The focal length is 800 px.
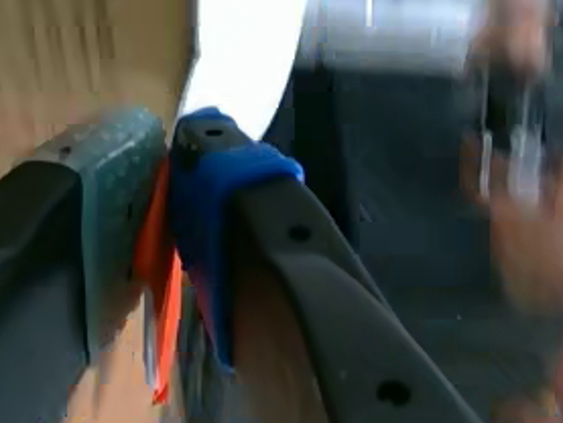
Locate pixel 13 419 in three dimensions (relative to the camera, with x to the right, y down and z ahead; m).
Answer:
(-0.027, 0.021, 0.080)

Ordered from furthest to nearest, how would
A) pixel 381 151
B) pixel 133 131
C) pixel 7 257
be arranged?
pixel 381 151, pixel 133 131, pixel 7 257

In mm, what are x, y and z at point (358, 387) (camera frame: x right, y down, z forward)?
(6, 14, 64)

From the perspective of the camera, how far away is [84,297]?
0.306ft

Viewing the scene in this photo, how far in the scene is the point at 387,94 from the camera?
923mm

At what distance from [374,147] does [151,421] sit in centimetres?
40.5

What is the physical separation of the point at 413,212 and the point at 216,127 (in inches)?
31.01

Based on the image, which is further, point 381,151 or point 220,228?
point 381,151

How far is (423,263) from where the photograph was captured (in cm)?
84.8

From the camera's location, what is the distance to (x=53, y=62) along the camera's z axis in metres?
0.151

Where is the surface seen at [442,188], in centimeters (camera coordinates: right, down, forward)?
(17.6, -2.7, 88.9)

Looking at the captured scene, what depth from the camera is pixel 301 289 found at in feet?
0.243

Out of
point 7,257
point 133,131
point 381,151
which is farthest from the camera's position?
point 381,151

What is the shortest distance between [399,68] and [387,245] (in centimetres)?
21.3

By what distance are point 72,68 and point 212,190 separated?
73mm

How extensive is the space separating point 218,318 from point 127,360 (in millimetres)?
478

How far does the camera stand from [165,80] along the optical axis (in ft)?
0.493

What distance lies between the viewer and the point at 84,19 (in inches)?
5.61

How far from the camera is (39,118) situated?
0.535ft

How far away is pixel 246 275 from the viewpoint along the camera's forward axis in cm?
8.8
